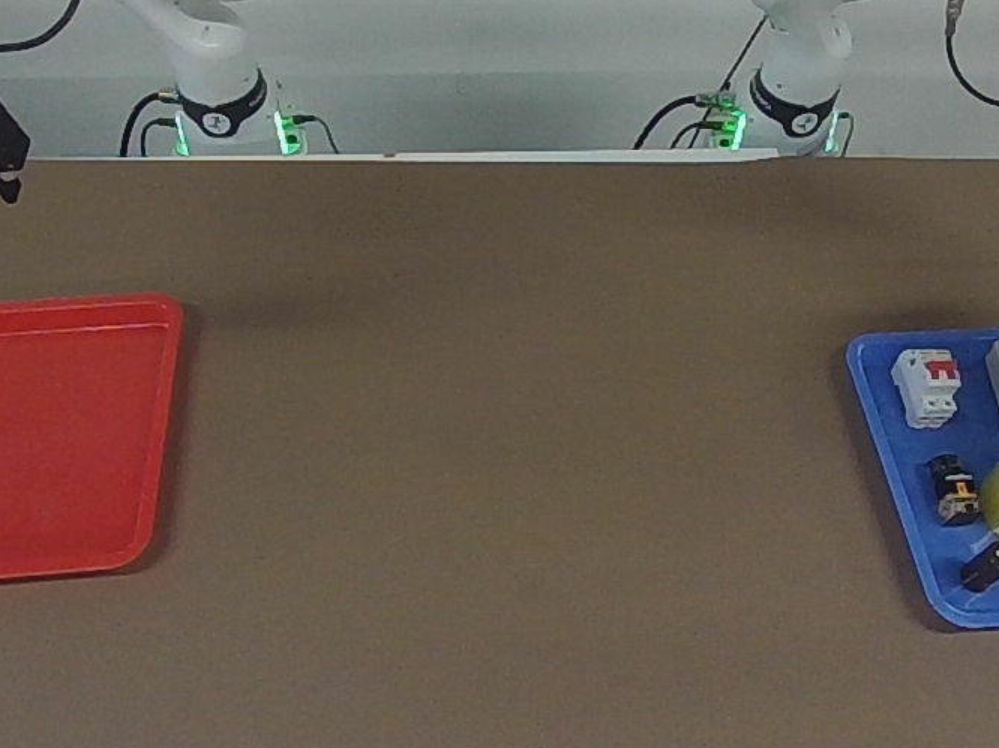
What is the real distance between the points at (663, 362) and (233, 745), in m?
0.59
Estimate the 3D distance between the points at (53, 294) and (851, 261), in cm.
97.3
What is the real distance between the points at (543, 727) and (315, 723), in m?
0.20
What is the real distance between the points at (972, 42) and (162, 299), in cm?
165.9
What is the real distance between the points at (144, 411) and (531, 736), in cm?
52.5
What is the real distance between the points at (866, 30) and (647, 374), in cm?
116.6
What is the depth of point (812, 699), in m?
0.84
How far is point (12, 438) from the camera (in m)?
0.98
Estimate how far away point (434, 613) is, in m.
0.88
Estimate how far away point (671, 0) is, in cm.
177.1
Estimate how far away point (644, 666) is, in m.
0.86
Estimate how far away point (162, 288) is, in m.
1.11
